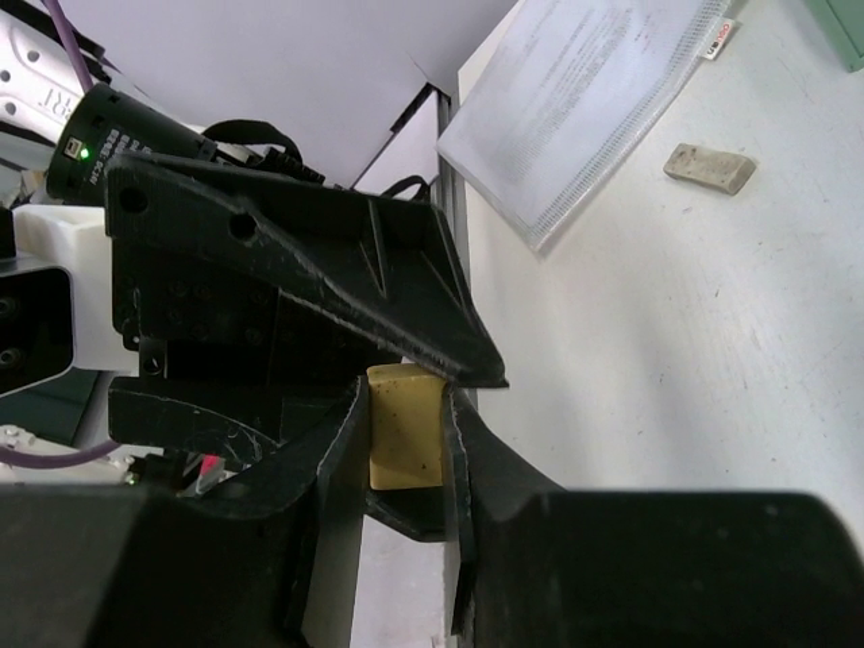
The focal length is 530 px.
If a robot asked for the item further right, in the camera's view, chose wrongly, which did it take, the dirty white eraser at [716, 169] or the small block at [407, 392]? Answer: the small block
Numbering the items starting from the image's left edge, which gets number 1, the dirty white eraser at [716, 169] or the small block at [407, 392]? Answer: the small block
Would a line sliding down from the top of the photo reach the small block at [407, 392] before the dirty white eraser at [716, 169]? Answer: no
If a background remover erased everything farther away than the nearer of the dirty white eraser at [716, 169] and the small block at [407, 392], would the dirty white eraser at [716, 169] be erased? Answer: yes
